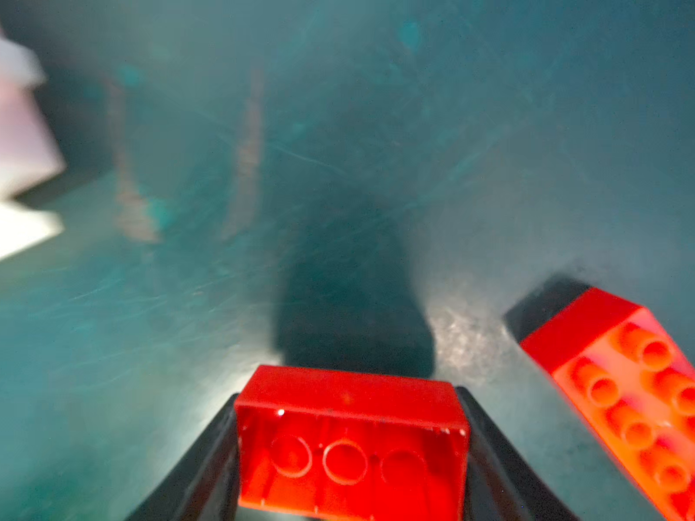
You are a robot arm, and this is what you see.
Checking: how far is pixel (220, 318) from my camera right now?
It's roughly 4.4 inches from the lens.
Checking: how far is pixel (374, 441) from my camera right now?
It's roughly 3.2 inches from the lens.
Checking: how far is pixel (137, 316) from my camera right now?
It's roughly 4.5 inches from the lens.
